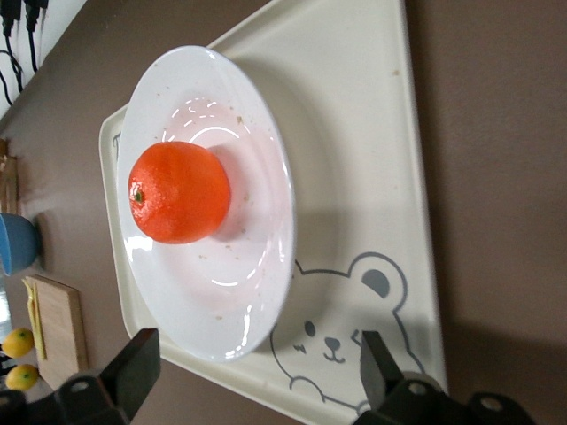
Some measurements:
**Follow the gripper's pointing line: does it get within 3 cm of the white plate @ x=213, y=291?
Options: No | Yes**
No

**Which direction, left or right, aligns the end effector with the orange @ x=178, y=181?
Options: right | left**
left

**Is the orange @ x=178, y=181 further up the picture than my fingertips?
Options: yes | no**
yes

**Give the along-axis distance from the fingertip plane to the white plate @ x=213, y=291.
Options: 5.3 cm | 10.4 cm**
10.4 cm

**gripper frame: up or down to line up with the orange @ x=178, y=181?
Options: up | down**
up

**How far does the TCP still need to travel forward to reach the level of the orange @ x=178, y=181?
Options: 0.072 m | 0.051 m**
0.051 m

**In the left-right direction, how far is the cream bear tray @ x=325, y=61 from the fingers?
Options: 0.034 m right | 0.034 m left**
0.034 m right

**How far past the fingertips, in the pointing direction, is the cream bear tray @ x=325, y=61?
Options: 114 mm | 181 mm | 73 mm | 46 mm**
46 mm

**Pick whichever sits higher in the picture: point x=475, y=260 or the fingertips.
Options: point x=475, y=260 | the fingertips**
point x=475, y=260

